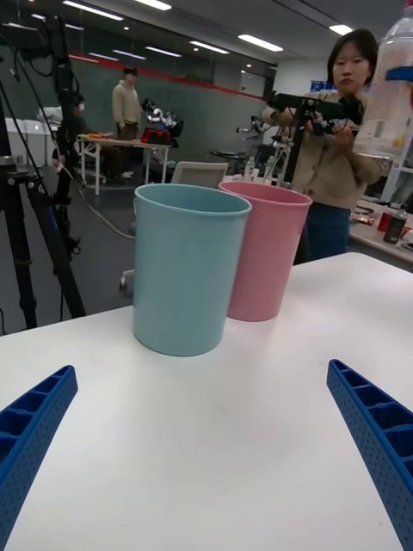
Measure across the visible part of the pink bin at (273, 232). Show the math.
True size ≈ 23.6 cm
Edges: (265, 185), (274, 317)
Size in the image = √((274 - 265)² + (317 - 185)²) = 132 px
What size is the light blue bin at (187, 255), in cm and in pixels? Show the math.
True size ≈ 25.1 cm
Edges: (190, 355), (193, 186)
Size in the image = √((193 - 190)² + (355 - 186)²) = 169 px
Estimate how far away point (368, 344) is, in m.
0.578
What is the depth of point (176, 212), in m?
0.367
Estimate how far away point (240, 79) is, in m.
5.741
